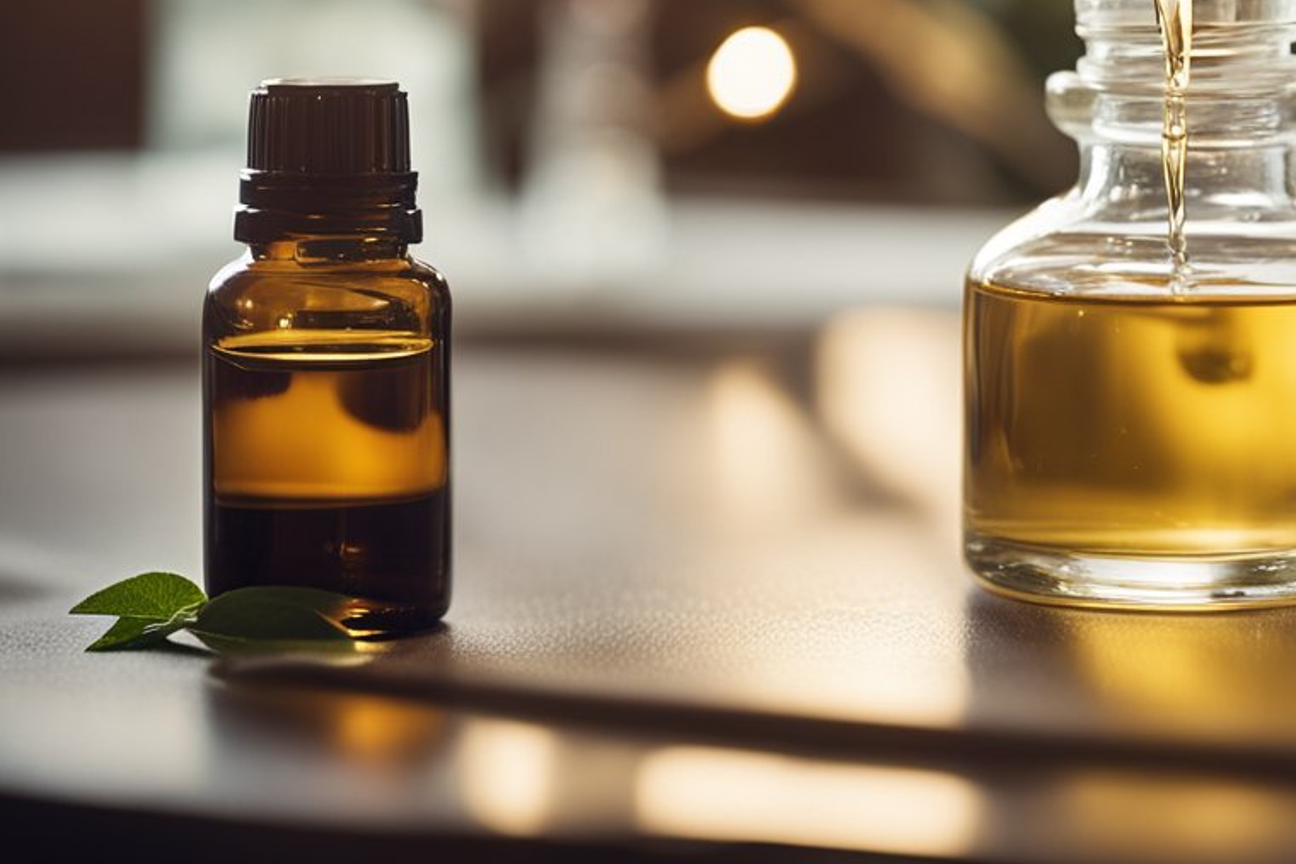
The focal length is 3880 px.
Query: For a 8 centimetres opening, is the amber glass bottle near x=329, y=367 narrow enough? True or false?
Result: true
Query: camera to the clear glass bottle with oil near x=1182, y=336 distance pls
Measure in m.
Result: 0.511 metres
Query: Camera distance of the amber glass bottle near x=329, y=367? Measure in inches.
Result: 19.9 inches
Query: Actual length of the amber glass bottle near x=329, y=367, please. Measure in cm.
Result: 7.2 centimetres
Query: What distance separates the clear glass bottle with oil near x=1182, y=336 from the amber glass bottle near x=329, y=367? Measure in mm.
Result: 112 millimetres
